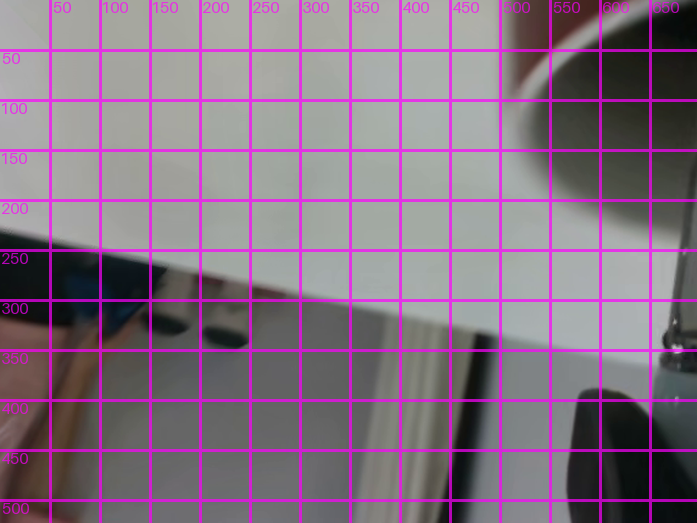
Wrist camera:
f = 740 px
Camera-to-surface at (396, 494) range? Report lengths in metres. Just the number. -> 1.2
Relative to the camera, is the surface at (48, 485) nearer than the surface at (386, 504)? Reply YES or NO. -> NO
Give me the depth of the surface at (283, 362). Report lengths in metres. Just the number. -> 1.6
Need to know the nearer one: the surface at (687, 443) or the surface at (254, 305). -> surface at (687, 443)
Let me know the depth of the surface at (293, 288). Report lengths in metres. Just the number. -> 0.6
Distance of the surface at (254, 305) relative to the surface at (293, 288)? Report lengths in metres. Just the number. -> 1.0
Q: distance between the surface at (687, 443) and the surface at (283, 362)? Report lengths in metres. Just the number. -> 1.5
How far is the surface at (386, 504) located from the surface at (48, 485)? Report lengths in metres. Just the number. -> 0.7
